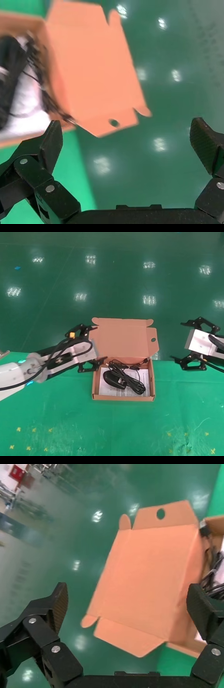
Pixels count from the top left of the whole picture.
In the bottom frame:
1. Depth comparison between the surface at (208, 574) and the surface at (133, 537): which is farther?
The surface at (133, 537).
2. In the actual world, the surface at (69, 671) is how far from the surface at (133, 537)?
Roughly 15.4 inches.
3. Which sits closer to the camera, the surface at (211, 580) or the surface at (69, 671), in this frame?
The surface at (69, 671).
